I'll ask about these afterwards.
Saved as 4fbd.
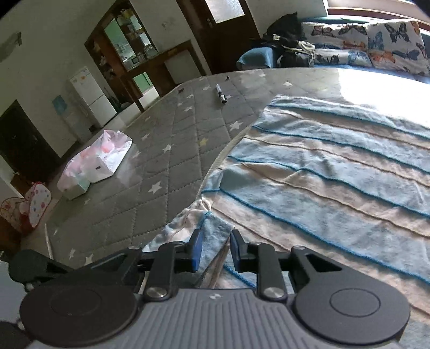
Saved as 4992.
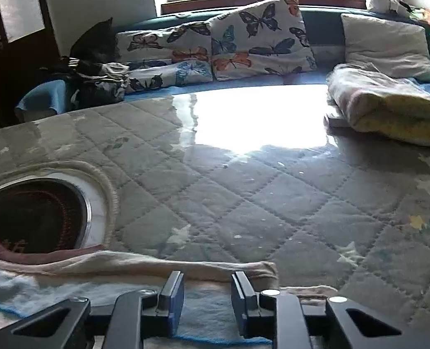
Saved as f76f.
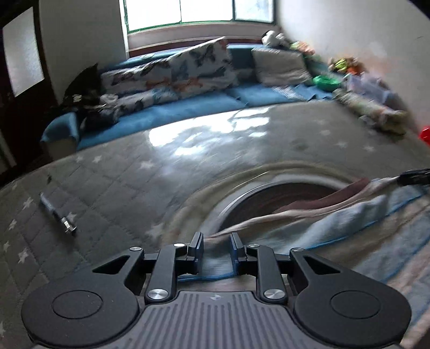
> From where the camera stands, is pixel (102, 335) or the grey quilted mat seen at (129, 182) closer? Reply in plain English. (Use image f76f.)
Comparing pixel (102, 335) and the grey quilted mat seen at (129, 182), the smaller distance from the camera belongs to pixel (102, 335).
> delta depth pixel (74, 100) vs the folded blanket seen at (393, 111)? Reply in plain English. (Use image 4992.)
The depth of pixel (74, 100) exceeds that of the folded blanket seen at (393, 111) by 3.7 ft.
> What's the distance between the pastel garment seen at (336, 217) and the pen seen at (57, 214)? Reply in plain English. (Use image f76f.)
The pen seen at (57, 214) lies at a distance from the pastel garment seen at (336, 217) of about 1.1 ft.
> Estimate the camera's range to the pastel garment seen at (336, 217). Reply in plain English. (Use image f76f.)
Looking through the camera, the pastel garment seen at (336, 217) is about 0.6 ft away.
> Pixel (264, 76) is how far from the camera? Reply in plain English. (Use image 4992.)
From where the picture was taken, pixel (264, 76) is about 5.2 ft away.
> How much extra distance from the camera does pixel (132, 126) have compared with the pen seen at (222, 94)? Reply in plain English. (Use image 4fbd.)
The range offset of pixel (132, 126) beyond the pen seen at (222, 94) is 0.4 ft.
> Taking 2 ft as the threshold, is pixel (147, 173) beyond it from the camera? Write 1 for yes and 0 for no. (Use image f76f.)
0
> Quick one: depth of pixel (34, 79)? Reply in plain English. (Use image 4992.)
The range from the camera to pixel (34, 79) is 7.2 ft.
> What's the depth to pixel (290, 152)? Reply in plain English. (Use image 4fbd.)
The scene depth at pixel (290, 152) is 0.7 ft.
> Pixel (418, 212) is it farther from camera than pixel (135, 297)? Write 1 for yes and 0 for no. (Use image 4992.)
1
